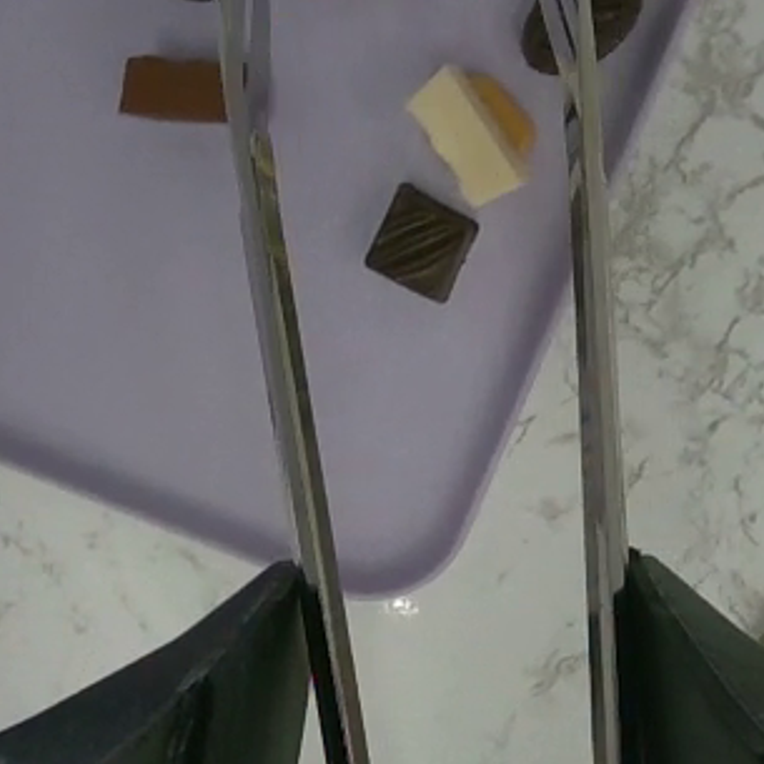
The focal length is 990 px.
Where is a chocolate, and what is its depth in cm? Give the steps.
Location: (422, 241)
Edge pixels: (380, 223), (464, 262)
Apparent span = sqrt((464 - 380)^2 + (262 - 223)^2) = 93 px
Physical span: about 2.6 cm
Depth = focal length * physical span / apparent span = 990 * 2.6 / 93 = 27.7 cm
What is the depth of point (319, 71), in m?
0.279
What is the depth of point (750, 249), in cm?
28.9
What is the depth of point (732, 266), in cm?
29.1
